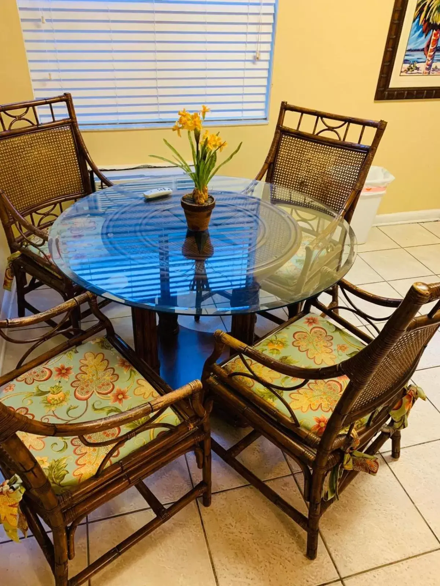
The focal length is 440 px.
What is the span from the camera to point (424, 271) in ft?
9.22

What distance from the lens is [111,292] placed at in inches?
51.1

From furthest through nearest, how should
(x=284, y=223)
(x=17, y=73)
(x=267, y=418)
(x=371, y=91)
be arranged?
(x=371, y=91) → (x=17, y=73) → (x=284, y=223) → (x=267, y=418)

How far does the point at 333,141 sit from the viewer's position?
208 centimetres

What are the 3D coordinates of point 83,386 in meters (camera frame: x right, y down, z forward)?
(-0.41, 0.28, 1.30)

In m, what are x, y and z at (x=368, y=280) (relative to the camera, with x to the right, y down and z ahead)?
(0.92, -0.08, 2.70)

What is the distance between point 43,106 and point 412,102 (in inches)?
93.5

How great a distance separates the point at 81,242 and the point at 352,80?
7.03ft

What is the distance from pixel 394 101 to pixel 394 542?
2.66 metres

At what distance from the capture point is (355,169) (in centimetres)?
204

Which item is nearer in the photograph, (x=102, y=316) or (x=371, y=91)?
(x=102, y=316)

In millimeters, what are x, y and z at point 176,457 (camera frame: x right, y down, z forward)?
(-124, 473, 1254)

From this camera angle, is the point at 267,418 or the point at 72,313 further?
the point at 72,313

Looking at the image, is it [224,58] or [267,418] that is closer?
[267,418]

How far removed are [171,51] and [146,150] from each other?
1.80ft

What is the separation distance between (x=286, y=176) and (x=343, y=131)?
0.94m

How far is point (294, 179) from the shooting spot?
224 centimetres

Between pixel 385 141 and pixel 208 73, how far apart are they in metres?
1.37

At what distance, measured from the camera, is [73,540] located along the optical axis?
112cm

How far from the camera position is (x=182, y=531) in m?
1.42

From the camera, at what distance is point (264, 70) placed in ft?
8.63

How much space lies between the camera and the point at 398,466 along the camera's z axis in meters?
1.65

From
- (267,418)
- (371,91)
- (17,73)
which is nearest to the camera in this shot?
(267,418)
